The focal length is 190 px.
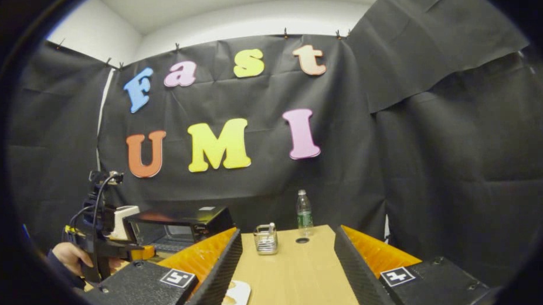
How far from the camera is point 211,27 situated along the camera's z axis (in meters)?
1.251

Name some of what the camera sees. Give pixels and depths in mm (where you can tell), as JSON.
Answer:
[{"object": "green-labelled bottle", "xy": [305, 213], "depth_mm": 746}, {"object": "oven", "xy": [179, 228]}, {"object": "plate", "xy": [237, 295], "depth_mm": 327}, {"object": "wire basket", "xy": [265, 238]}, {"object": "round wooden table", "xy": [296, 294], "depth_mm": 331}]

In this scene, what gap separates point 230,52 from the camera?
45.24 inches

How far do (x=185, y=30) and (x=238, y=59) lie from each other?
84.4 cm

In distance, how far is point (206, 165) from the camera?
1.004 meters

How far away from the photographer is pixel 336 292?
30.9 centimetres

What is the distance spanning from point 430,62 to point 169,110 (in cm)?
142.9

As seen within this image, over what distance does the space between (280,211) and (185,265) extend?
93.2 cm

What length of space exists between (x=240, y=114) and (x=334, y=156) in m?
0.603

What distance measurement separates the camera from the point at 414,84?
61.0cm

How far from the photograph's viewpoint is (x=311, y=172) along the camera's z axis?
98.9cm

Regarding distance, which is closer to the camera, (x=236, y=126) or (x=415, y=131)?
(x=415, y=131)

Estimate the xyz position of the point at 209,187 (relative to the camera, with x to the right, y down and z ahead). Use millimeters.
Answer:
(-346, 216, 981)

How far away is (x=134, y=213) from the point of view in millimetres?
772

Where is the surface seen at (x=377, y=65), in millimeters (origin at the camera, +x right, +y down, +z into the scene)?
(595, -578, 845)

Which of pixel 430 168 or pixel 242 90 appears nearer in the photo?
pixel 430 168

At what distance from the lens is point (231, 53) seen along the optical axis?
1.148 m

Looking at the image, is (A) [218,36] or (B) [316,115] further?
(A) [218,36]
